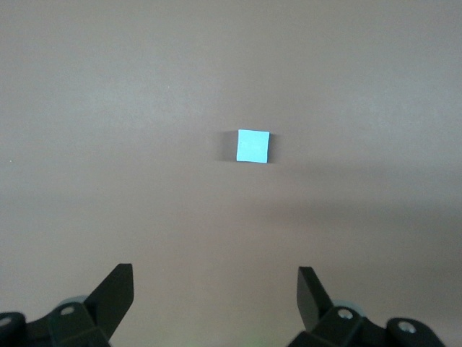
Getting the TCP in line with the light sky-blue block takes 4.7 cm right and 9.7 cm up.
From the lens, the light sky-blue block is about 53.7 cm away.
